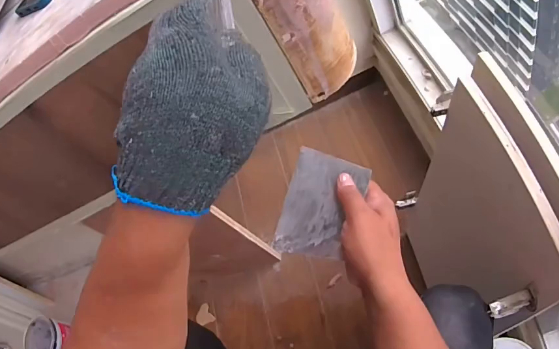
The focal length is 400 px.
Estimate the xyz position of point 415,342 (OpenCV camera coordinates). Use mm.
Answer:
(140, 168, 359)

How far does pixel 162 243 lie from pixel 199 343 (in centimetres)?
45.4

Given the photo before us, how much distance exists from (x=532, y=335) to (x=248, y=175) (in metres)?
0.867

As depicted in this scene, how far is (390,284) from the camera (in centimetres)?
37.5

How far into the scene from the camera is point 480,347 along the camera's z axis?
0.409 m

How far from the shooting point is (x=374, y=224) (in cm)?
38.5

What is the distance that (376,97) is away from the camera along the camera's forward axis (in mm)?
1164

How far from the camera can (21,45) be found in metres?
0.336

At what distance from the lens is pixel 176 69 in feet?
0.701

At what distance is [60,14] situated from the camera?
323mm

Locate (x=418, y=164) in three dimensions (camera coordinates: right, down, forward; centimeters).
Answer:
(37.6, -2.4, 103.0)

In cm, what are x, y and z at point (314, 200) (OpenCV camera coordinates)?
(4.0, 3.0, 45.0)

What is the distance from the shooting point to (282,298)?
3.244ft

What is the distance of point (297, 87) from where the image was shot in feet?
1.472

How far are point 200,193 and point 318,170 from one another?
249 millimetres
